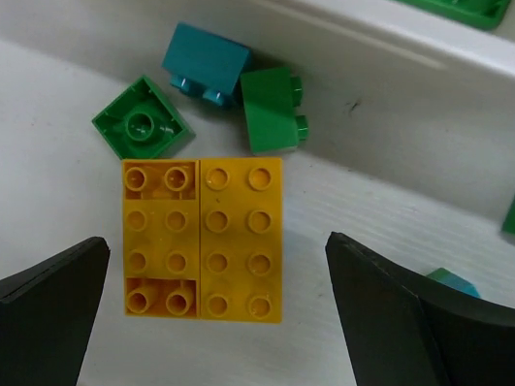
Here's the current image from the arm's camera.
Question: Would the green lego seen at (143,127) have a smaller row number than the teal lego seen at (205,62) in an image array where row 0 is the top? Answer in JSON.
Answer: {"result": "no"}

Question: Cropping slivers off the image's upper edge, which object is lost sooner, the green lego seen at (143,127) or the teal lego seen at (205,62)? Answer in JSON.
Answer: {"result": "the teal lego"}

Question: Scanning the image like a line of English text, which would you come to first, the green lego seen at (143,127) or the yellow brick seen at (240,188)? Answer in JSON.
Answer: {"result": "the green lego"}

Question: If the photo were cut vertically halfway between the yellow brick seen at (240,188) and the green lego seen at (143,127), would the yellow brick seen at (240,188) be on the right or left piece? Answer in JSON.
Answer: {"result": "right"}

